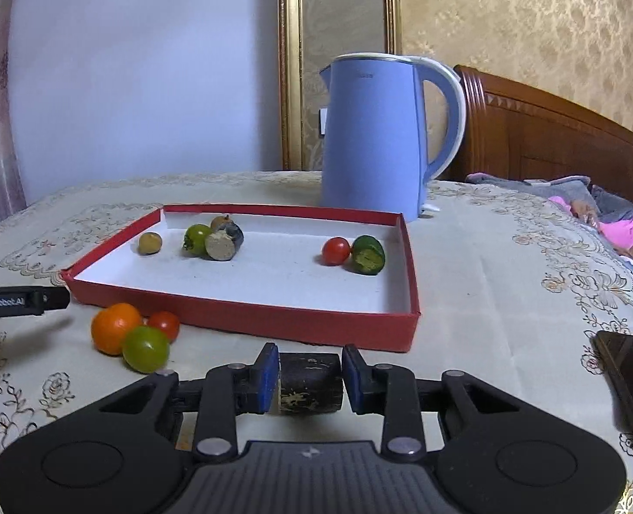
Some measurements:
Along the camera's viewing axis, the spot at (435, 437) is 13.3 centimetres out.
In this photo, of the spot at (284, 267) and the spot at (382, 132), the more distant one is the spot at (382, 132).
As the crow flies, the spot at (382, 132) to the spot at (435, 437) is 35.3 centimetres.
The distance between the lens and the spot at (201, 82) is 98.2 centimetres.
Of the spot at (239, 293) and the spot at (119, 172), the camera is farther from the spot at (119, 172).
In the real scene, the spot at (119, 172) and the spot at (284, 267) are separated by 111.5 centimetres, point to point.
